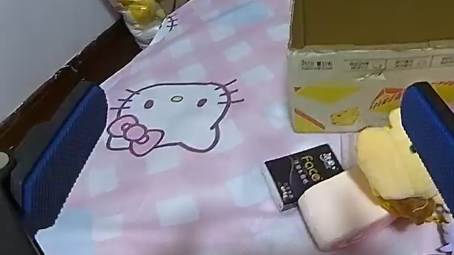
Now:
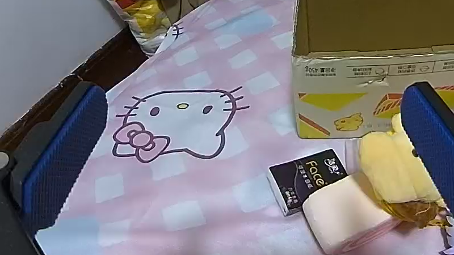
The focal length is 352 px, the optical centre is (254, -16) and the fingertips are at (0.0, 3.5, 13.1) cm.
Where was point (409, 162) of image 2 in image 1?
[406, 157]
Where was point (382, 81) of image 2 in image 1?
[379, 75]
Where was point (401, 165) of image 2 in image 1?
[398, 160]
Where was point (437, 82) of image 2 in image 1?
[435, 78]
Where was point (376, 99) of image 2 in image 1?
[373, 93]
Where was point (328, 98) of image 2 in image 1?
[324, 92]
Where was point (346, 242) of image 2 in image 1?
[342, 238]
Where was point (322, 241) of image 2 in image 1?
[317, 237]
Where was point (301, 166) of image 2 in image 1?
[296, 161]
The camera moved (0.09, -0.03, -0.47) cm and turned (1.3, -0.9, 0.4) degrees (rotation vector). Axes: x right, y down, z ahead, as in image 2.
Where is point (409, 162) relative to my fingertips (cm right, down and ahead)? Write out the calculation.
Match in image 1: (406, 157)
Lens distortion: too large to triangulate
Depth by eye ≈ 19.6 cm
Right of the camera ≈ 10.3 cm
Down from the camera ≈ 11.9 cm
From the fingertips = (right, down, depth) − fingertips = (10.3, 11.9, 19.6) − (0.0, 3.5, 13.1) = (10.3, 8.4, 6.5) cm
Between the fingers? no
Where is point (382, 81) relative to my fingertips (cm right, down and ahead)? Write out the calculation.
Match in image 1: (379, 75)
Lens distortion: too large to triangulate
Depth by eye ≈ 27.5 cm
Right of the camera ≈ 10.8 cm
Down from the camera ≈ 8.2 cm
From the fingertips = (right, down, depth) − fingertips = (10.8, 8.2, 27.5) − (0.0, 3.5, 13.1) = (10.8, 4.7, 14.4) cm
Between the fingers? no
